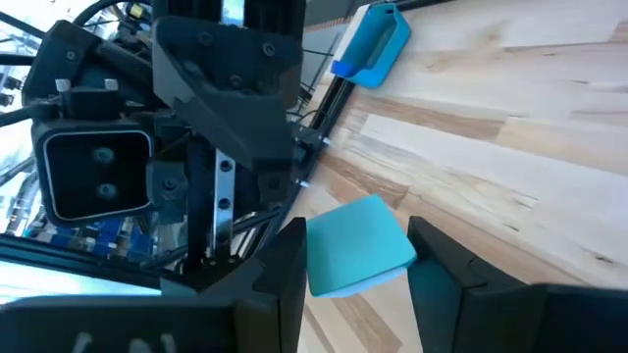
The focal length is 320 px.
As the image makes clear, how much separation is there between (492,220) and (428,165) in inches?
5.10

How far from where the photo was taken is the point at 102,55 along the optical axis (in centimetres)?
19.3

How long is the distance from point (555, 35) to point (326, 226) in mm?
430

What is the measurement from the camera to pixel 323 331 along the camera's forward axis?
0.50 metres

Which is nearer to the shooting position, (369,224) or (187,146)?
(369,224)

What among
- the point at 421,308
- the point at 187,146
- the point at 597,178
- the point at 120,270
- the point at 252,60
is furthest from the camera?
the point at 120,270

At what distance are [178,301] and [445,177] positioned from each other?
432mm

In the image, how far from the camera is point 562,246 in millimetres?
291

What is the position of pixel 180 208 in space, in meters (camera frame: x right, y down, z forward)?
(-0.073, 0.015, 0.169)

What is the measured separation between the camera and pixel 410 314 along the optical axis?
0.277 feet

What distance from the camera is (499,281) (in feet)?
0.21

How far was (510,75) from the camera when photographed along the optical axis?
0.40 metres

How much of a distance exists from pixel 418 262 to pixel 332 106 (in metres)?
0.68

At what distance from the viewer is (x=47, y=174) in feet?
0.46

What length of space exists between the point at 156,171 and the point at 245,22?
8.3 cm

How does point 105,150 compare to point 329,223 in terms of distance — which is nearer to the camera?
point 329,223

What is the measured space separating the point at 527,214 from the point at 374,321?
0.23 metres

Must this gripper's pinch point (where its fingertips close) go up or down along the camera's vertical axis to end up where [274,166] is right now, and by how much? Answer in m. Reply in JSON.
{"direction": "up", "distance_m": 0.022}

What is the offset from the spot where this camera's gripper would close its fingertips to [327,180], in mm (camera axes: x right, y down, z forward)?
(7, -17, 554)

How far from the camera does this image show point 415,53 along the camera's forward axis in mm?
585

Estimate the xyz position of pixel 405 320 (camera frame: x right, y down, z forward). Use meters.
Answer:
(0.108, 0.173, 0.393)

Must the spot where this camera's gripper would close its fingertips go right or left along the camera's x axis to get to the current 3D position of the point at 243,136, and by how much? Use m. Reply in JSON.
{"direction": "left", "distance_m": 0.030}

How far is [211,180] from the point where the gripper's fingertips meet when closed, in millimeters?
88

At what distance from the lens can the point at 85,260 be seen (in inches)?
23.33

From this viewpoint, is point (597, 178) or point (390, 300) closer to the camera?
point (597, 178)

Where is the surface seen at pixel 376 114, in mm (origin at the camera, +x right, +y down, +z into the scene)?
(111, -127, 613)

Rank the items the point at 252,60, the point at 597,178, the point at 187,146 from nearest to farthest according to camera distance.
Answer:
1. the point at 252,60
2. the point at 187,146
3. the point at 597,178
